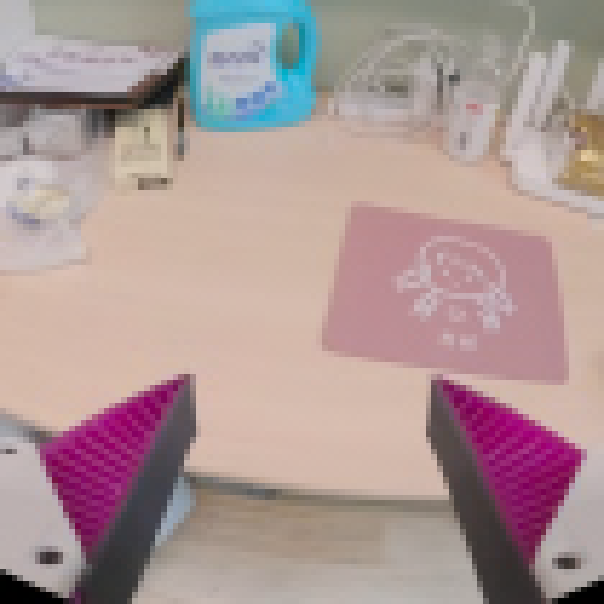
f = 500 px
am i right that the desk at column 244, row 296 is further from camera than the surface at column 181, row 555
If something is missing from the image, reply "N/A".
Answer:
no
